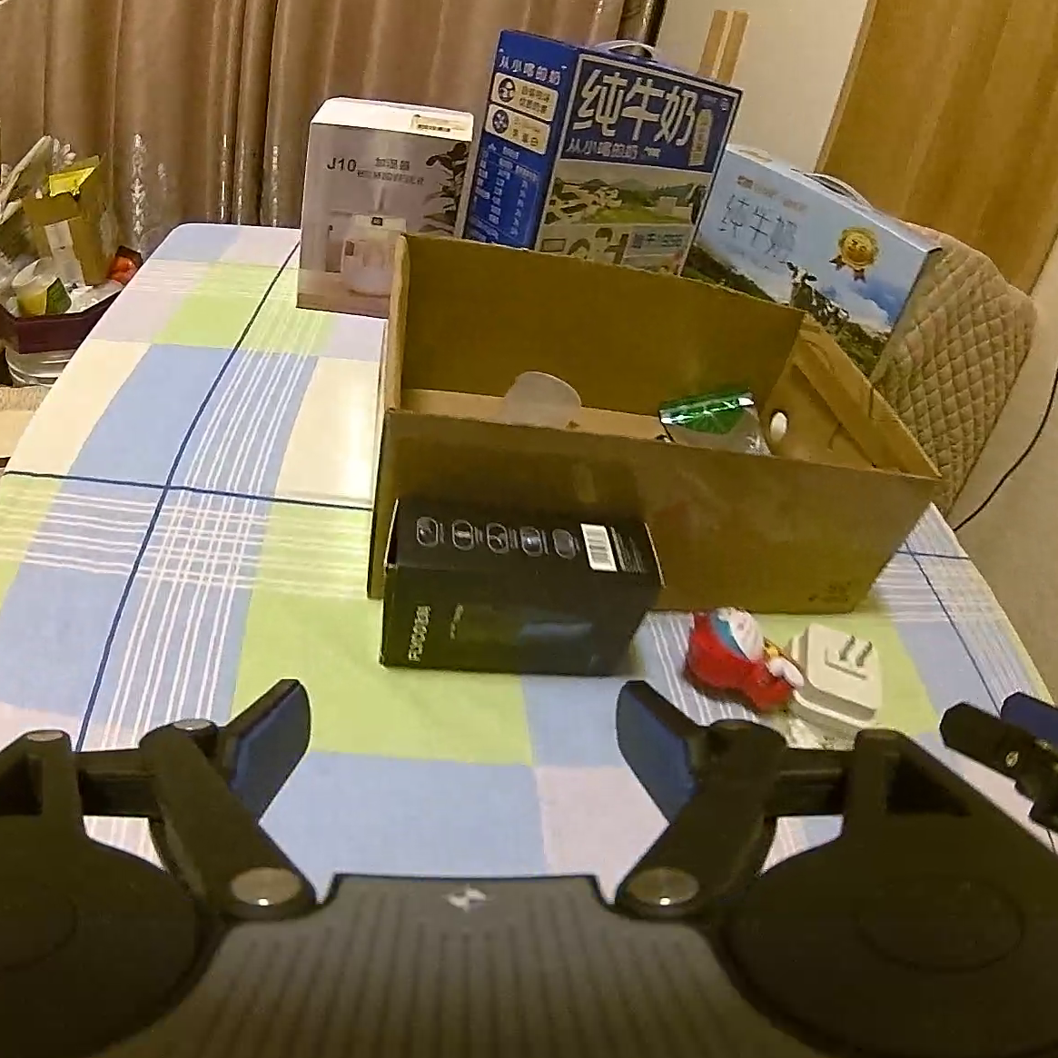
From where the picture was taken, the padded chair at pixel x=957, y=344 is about 79.1 cm away.
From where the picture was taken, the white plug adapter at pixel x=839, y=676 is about 34.7 cm away.
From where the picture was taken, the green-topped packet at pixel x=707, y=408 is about 52.9 cm away.
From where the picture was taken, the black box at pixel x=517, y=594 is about 30.6 cm away.
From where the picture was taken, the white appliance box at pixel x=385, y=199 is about 51.6 cm away.
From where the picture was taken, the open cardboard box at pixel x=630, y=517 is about 33.6 cm away.
